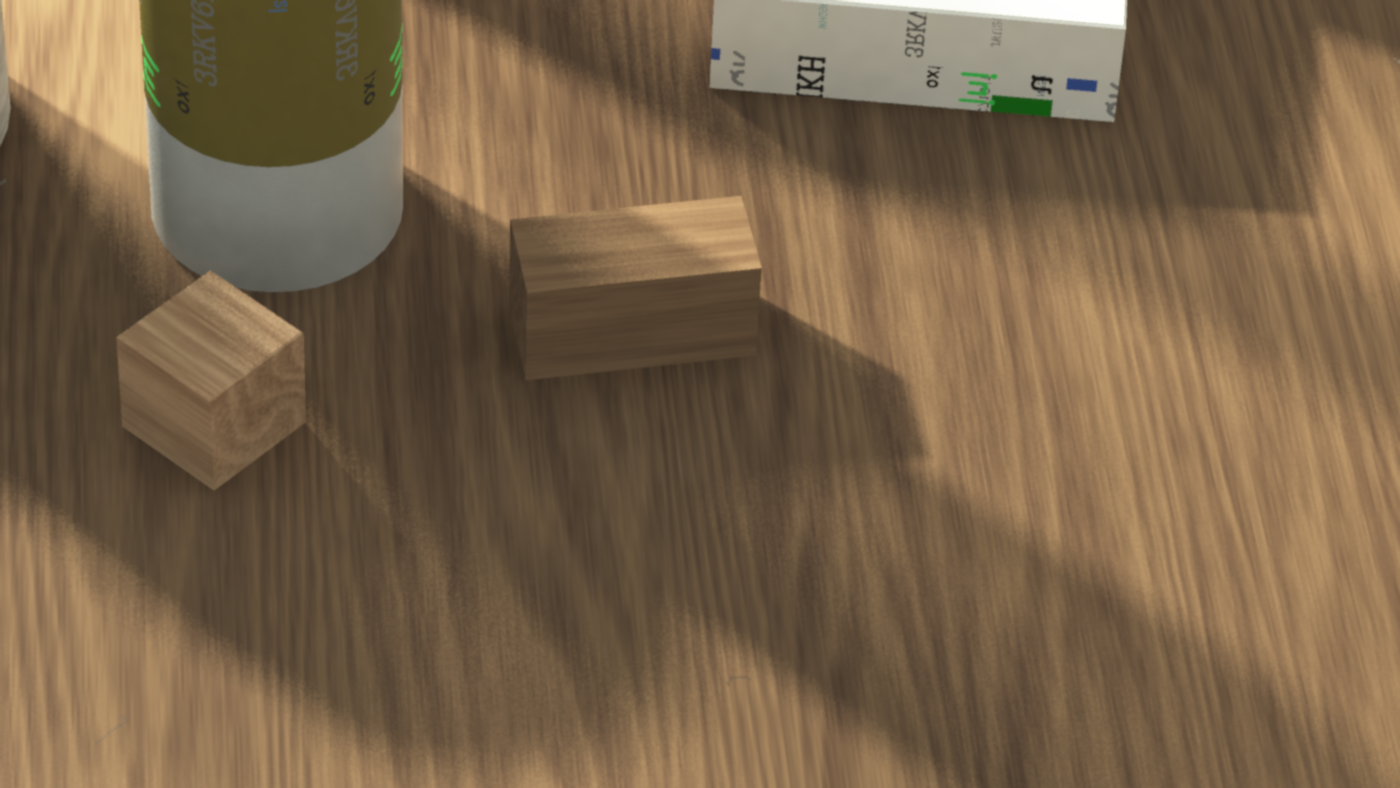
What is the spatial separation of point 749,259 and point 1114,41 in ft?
0.393

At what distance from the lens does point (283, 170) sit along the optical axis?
116.9 cm

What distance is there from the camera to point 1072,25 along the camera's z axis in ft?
4.024

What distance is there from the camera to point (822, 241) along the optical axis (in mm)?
1215

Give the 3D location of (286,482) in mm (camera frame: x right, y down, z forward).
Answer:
(-93, 20, 1153)

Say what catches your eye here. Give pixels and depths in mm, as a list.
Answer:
- block [634, 287]: 1164 mm

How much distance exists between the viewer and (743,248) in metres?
1.172

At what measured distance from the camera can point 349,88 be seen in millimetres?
1160

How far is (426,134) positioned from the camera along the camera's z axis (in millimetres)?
1237

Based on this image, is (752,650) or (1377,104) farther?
(1377,104)

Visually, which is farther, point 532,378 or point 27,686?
point 532,378

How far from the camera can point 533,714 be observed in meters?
1.108

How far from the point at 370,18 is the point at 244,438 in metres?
0.099

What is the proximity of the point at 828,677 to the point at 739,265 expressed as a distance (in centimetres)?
10.6

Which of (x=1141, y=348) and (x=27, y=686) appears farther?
(x=1141, y=348)

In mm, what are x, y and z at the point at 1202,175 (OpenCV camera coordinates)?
(122, -53, 1236)

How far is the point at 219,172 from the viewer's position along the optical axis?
1.172 metres
